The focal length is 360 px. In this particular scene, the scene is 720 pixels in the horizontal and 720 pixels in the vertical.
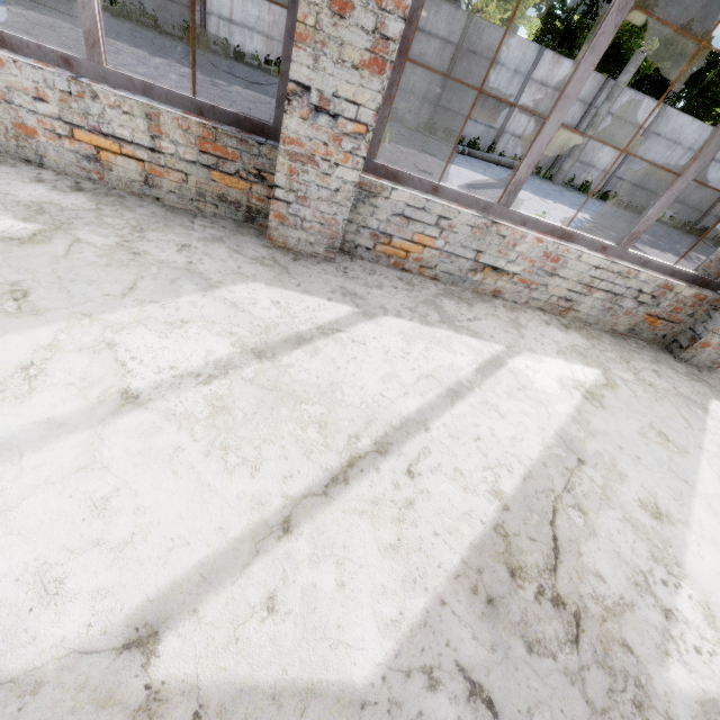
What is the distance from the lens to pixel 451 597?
1562 millimetres

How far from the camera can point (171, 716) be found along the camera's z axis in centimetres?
109

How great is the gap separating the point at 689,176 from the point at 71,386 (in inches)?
179

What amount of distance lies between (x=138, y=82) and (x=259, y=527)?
3.05 metres

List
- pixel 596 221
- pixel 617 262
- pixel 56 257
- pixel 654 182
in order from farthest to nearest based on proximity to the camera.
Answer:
pixel 654 182, pixel 596 221, pixel 617 262, pixel 56 257

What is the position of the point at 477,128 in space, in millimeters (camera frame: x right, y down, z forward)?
(4993, -9818, 15289)

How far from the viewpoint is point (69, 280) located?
212 cm

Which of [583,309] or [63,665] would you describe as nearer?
[63,665]

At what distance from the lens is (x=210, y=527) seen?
4.81 ft

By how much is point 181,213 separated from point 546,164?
18.2 meters

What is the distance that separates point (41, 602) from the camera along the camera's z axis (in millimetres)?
1168

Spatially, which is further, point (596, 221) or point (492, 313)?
point (596, 221)

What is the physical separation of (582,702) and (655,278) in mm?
3582

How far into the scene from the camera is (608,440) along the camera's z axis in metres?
2.64

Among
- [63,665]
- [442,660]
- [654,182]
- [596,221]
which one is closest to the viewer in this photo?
[63,665]

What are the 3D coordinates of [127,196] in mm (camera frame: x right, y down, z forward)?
(-1875, -1321, 2906)

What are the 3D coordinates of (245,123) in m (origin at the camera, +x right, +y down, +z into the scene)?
(-0.85, -1.77, 2.69)

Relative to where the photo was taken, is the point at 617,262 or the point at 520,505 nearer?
the point at 520,505

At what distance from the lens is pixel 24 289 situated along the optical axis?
1.98 meters

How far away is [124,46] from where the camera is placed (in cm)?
1002

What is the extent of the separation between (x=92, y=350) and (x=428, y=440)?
1872mm

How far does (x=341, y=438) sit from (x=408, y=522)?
0.54m

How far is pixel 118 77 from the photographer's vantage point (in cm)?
250
